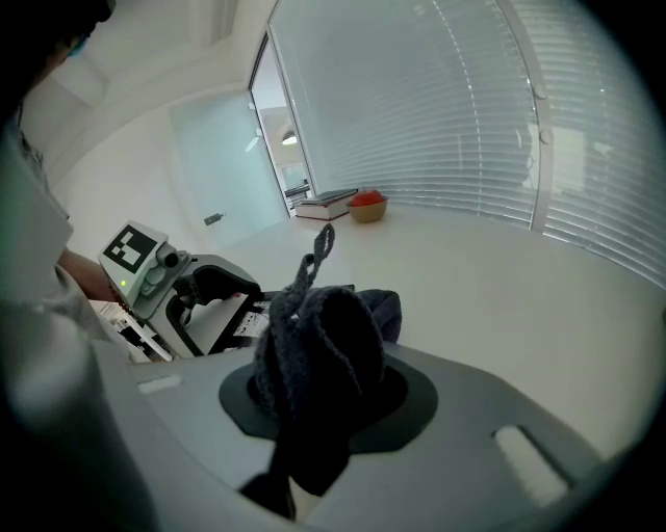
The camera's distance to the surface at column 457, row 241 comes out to 25 cm.
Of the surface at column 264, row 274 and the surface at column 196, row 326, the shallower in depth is the surface at column 196, row 326.
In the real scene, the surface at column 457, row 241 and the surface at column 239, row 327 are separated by 37 cm, point to point.
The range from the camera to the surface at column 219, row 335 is 17 cm.
